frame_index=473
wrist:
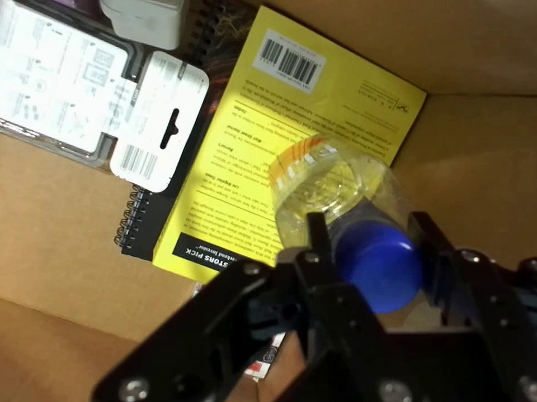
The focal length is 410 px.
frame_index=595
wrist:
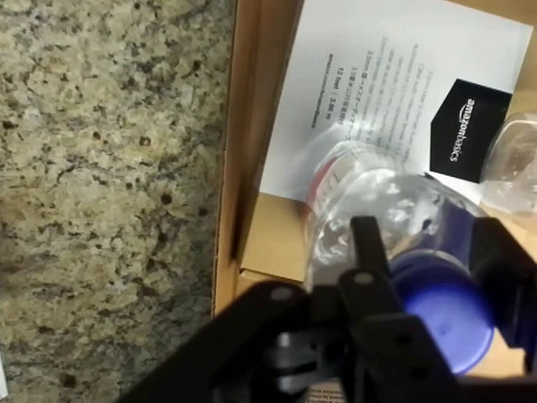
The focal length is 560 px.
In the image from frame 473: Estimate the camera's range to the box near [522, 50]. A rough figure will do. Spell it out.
six inches

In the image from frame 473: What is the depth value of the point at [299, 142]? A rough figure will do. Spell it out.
eleven inches

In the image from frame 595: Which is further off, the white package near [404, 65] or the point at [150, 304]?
the point at [150, 304]

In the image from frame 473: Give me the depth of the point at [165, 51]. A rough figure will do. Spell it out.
twelve inches

